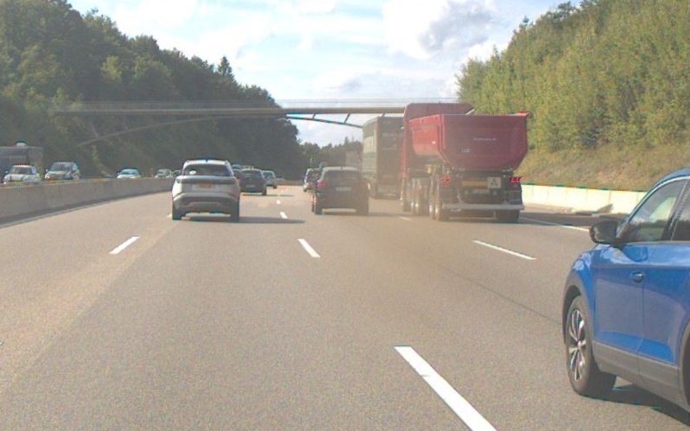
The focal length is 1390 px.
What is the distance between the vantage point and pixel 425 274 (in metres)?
20.2

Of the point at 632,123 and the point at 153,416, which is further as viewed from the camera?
the point at 632,123

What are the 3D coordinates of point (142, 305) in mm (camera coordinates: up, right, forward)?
(-940, -2211, 15190)

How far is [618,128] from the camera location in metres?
70.3

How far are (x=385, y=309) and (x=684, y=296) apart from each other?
765 cm

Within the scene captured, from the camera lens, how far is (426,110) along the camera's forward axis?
48909 mm

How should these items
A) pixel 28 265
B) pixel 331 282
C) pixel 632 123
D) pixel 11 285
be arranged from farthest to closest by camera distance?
pixel 632 123, pixel 28 265, pixel 331 282, pixel 11 285

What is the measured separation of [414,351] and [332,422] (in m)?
3.36

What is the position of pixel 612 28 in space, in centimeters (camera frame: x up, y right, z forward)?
(1014, 1520, 8038)

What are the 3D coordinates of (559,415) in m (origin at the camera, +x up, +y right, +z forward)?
(-1.18, 1.33, 8.85)

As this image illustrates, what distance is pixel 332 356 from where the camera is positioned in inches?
453

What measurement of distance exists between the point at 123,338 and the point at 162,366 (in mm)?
1864

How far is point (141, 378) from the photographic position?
33.1 ft

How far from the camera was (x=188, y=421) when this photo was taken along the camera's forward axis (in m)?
8.52

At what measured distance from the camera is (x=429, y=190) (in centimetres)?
4425

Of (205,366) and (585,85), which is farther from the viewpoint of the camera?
(585,85)

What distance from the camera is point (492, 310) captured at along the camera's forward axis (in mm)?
14903

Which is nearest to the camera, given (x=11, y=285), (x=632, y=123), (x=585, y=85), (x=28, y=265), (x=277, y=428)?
(x=277, y=428)

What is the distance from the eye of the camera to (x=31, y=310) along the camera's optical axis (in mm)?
14357

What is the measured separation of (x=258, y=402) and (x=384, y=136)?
2355 inches

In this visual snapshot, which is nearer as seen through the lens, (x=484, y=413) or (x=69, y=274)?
(x=484, y=413)

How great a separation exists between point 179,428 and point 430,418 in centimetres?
153

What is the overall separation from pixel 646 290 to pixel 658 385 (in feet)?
1.74
